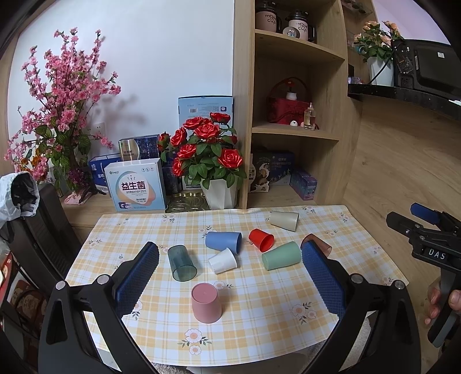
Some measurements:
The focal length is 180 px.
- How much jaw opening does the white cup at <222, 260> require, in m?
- About 0.071 m.
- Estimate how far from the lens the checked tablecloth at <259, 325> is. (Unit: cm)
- It's about 33.3 cm away.
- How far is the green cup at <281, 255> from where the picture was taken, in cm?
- About 47.3 cm from the camera.
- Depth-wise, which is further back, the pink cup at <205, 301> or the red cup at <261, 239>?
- Probably the red cup.
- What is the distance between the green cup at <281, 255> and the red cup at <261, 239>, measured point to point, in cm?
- About 8.6 cm, straight-line.
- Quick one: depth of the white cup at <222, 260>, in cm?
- About 46.5 cm.
